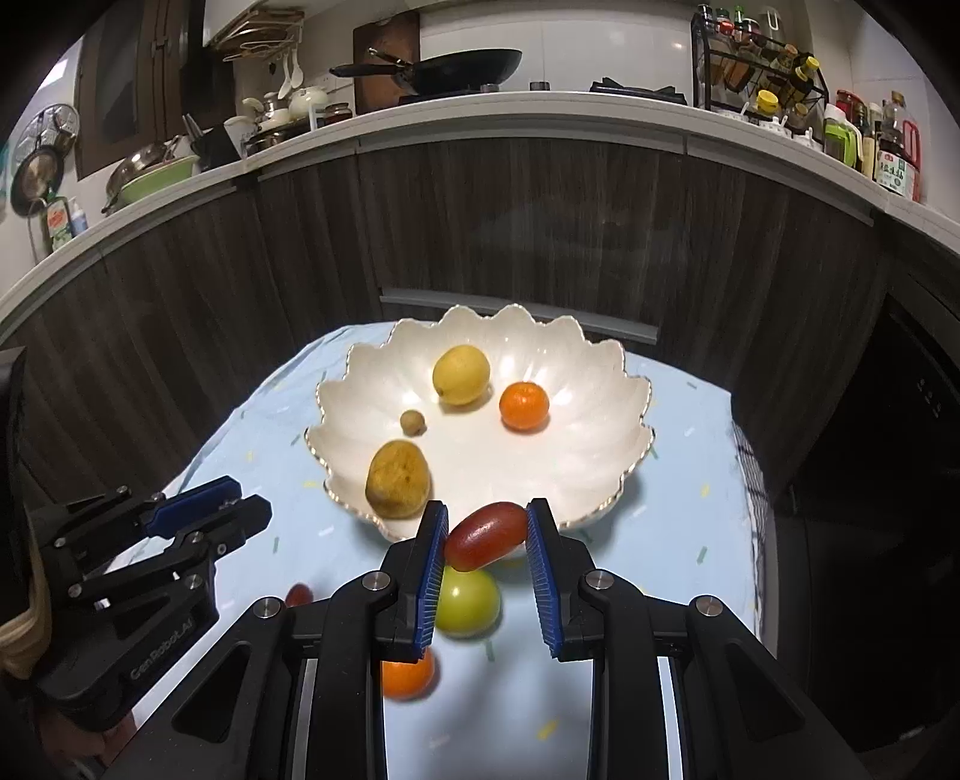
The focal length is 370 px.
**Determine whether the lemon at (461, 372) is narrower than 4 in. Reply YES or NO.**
YES.

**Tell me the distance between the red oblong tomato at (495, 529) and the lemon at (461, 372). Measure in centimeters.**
24 cm.

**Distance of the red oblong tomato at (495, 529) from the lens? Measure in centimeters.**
11 cm.

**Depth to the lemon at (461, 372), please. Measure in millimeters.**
339 mm.

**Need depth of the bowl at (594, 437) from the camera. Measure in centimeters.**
32 cm.

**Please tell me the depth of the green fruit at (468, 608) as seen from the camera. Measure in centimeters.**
19 cm.

